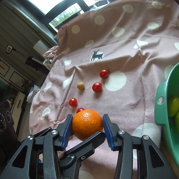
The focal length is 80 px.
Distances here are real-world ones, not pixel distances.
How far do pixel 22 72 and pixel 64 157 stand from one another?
2410mm

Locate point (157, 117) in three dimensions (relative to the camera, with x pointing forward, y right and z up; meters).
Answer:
(0.083, 0.092, -0.036)

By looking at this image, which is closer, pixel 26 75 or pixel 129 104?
pixel 129 104

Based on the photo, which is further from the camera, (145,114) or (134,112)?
(134,112)

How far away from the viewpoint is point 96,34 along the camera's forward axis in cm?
44.7

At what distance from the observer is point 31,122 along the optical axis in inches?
14.69

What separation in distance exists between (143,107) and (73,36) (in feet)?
2.02

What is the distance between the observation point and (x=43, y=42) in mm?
935

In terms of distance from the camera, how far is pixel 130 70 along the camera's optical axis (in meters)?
0.23

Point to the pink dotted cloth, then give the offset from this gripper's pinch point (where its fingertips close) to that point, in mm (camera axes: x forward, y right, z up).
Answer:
[123, 104], offset (66, 82, 8)

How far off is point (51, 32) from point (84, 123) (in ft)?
4.93

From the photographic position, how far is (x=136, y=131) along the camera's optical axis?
133mm

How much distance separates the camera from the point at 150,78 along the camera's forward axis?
0.522 feet

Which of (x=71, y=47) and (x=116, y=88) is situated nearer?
(x=116, y=88)

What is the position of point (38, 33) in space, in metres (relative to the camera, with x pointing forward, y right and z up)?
(0.853, -0.716, 0.811)

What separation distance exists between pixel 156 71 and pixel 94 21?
0.48m

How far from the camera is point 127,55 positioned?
0.23 metres

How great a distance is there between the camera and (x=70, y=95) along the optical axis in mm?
291

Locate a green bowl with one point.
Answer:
(162, 110)
